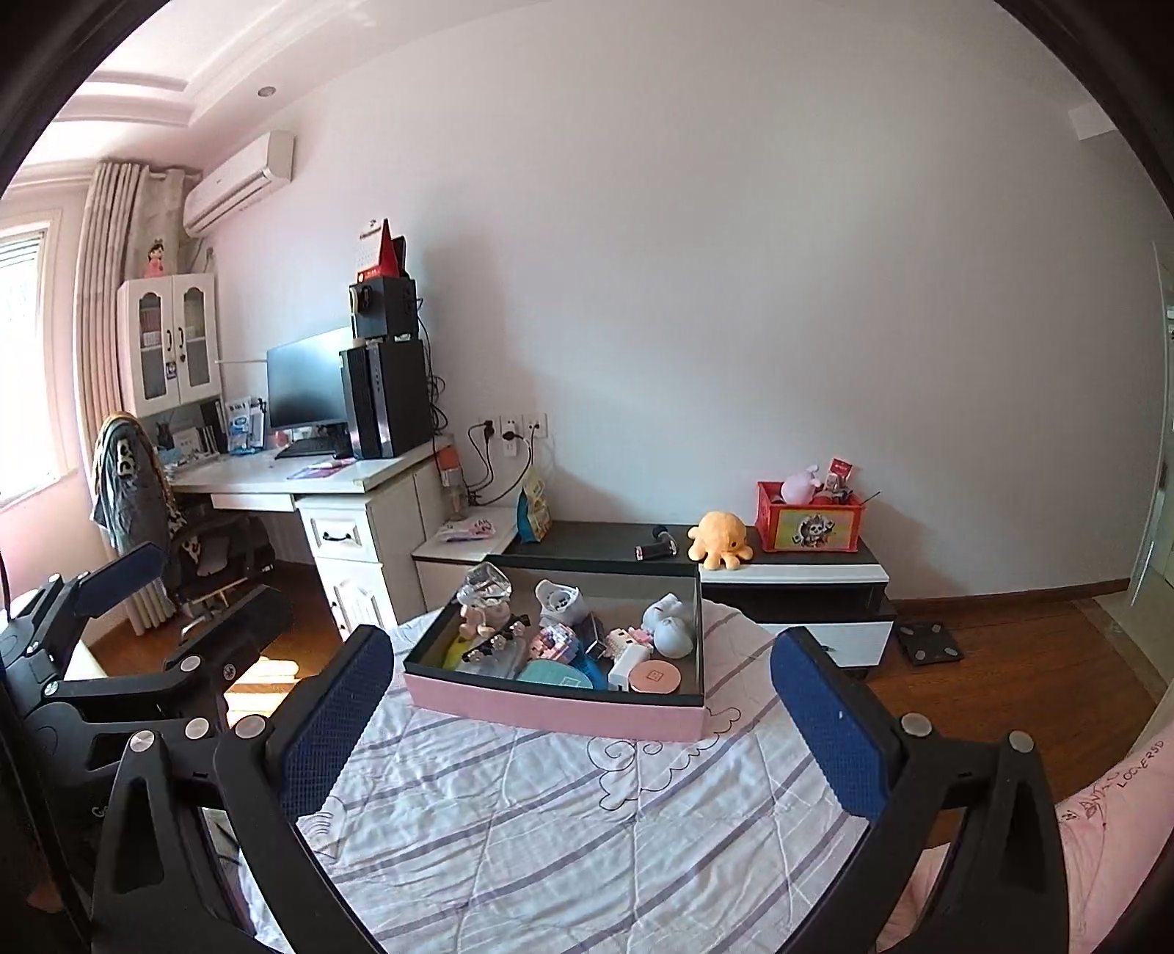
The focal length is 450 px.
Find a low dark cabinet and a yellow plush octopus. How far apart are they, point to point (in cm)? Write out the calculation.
Low dark cabinet: at (800, 569), depth ~ 117.8 cm
Yellow plush octopus: at (721, 540), depth ~ 123.2 cm
Gap across the image ~ 24.9 cm
Depth gap = 123.2 - 117.8 = 5.4 cm
Distance = sqrt(gap across the image**2 + depth gap**2) = sqrt(24.9**2 + 5.4**2) = 25.5 cm
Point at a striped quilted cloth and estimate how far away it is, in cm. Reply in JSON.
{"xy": [551, 823], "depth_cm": 27.7}
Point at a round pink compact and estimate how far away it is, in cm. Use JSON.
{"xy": [655, 676], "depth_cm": 36.1}
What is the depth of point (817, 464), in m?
1.377
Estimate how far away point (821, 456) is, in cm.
136.7
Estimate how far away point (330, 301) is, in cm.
153.2
